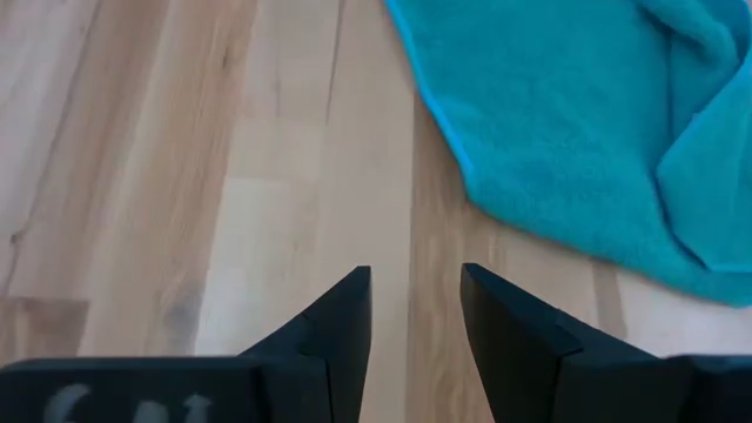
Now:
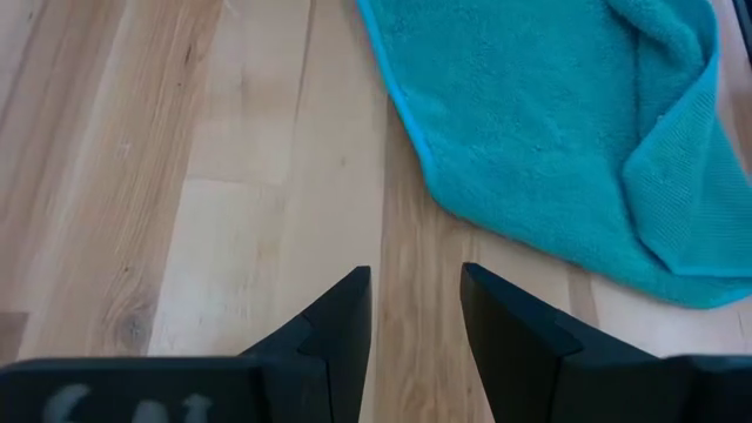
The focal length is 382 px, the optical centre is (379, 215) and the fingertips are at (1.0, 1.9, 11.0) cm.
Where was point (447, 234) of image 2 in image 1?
[473, 232]
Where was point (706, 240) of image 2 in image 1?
[744, 237]
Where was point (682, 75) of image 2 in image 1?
[717, 73]
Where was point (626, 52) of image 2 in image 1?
[659, 52]
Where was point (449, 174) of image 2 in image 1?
[481, 175]
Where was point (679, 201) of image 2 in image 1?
[715, 200]
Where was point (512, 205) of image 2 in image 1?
[548, 204]
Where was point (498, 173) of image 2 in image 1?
[533, 174]
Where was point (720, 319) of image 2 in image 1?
out of view
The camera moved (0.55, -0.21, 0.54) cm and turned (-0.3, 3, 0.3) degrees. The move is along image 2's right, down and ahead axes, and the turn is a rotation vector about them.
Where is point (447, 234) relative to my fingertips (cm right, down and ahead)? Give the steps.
In image 1: (473, 232)
Lens distortion: small
With the camera's turn undone = (473, 232) rotated by (0.3, -3, -0.3) degrees = (452, 229)
Parallax in x = 452 - 447 = 5 px, too small to triangulate
Depth: about 17.9 cm
Right of the camera = (x - centre x) * depth / focal length = (447 - 379) * 17.9 / 382 = 3.2 cm
Down from the camera = (y - centre y) * depth / focal length = (234 - 215) * 17.9 / 382 = 0.9 cm
Offset = (right, down, depth) - fingertips = (3.2, 0.9, 17.9) - (1.0, 1.9, 11.0) = (2.2, -1.0, 6.9) cm
Between the fingers? no
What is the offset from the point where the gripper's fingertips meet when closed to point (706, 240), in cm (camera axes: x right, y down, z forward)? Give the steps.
In image 1: (744, 237)
Lens distortion: small
With the camera's turn undone = (744, 237) rotated by (0.3, -3, -0.3) degrees = (708, 232)
Parallax in y = 232 - 240 = -8 px, too small to triangulate
Depth: about 19.1 cm
Right of the camera: about 16.6 cm
Down from the camera: about 1.2 cm
Offset = (right, down, depth) - fingertips = (16.6, 1.2, 19.1) - (1.0, 1.9, 11.0) = (15.6, -0.7, 8.1) cm
Between the fingers? no
